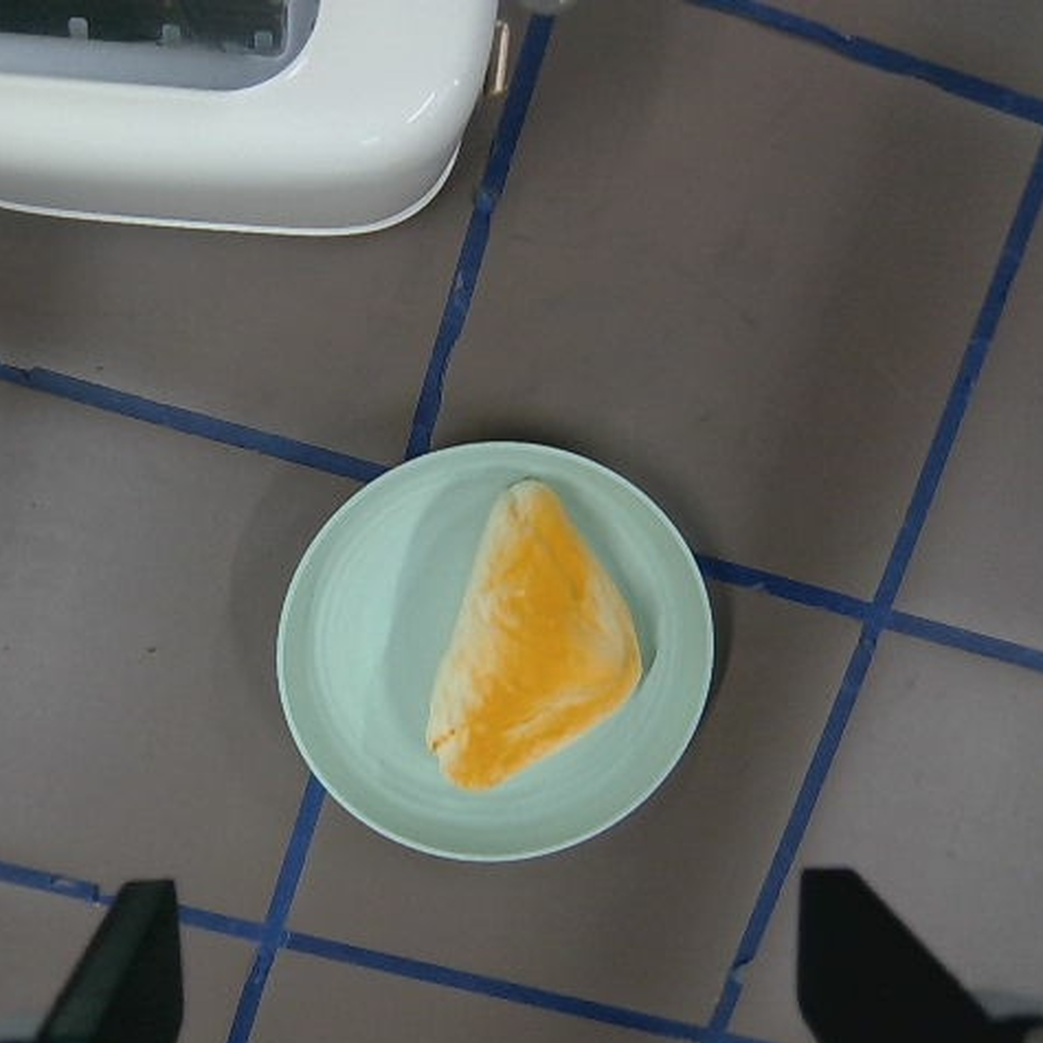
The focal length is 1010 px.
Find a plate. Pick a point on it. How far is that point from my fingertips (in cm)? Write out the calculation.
Where the fingertips would meet: pixel (483, 901), depth ~ 16.0 cm
Plate: pixel (374, 593), depth ~ 47.3 cm
Forward = object depth - fingertip depth = 47.3 - 16.0 = 31.3 cm
Right of the fingertips ~ -3.0 cm
Down from the fingertips ~ -2.6 cm
Straight-line distance = sqrt(forward**2 + right**2 + down**2) = sqrt(31.3**2 + (-3.0)**2 + (-2.6)**2) = 31.6 cm
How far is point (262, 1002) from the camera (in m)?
0.515
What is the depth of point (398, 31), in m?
0.285
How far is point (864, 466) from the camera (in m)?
0.480
